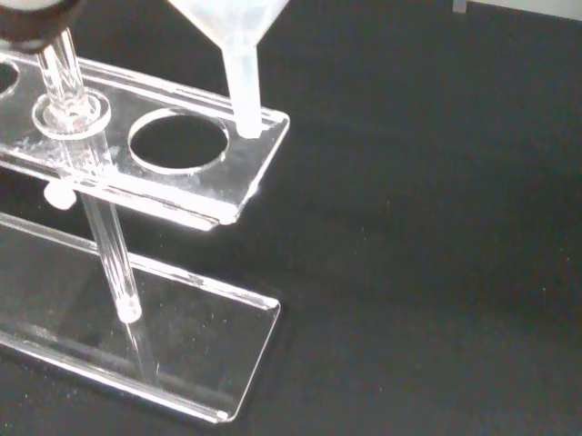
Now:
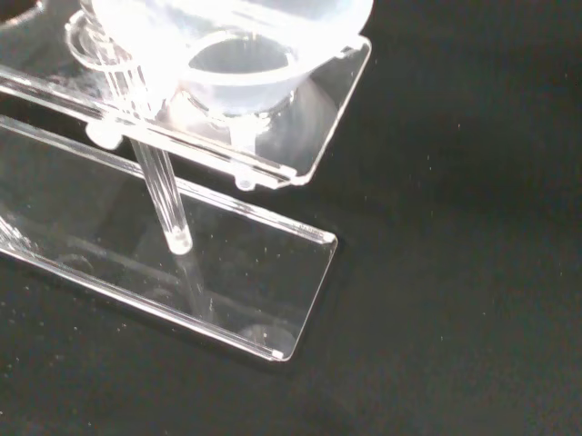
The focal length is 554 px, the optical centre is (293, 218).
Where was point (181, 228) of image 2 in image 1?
[130, 295]
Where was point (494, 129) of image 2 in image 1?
[420, 207]
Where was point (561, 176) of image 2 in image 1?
[481, 246]
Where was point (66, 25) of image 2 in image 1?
[32, 104]
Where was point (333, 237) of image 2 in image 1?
[276, 303]
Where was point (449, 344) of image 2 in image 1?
[386, 399]
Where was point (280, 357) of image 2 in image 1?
[225, 417]
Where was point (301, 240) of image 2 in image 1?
[247, 306]
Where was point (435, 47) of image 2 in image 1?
[366, 140]
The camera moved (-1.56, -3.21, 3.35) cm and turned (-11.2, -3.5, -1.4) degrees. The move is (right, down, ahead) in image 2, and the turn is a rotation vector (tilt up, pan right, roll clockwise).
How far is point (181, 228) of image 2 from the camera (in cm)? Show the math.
Same point in image 1: (130, 295)
Lens distortion: small
Corrected for the turn = (130, 295) rotated by (11.2, 3.5, 1.4) degrees = (167, 182)
Shift in y = 182 - 228 = -46 px
Pixels from centre = 182 - 218 = -36 px
Depth = (focal length * move down - pixels from centre * move ahead) / shift = (554 * (-3.21) - (-36) * 3.35) / (-46) = (-1778.34 - (-120.6)) / (-46) = -1657.74 / (-46) = 36.0 cm
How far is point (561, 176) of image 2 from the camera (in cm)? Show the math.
Same point in image 1: (481, 246)
Lens distortion: small
Corrected for the turn = (481, 246) rotated by (11.2, 3.5, 1.4) degrees = (522, 142)
Shift in x = 522 - 561 = -39 px
Pixels from centre = 522 - 293 = 229 px
Depth = (focal length * move right - pixels from centre * move ahead) / shift = (554 * (-1.56) - 229 * 3.35) / (-39) = (-864.24 - 767.15) / (-39) = -1631.39 / (-39) = 41.8 cm
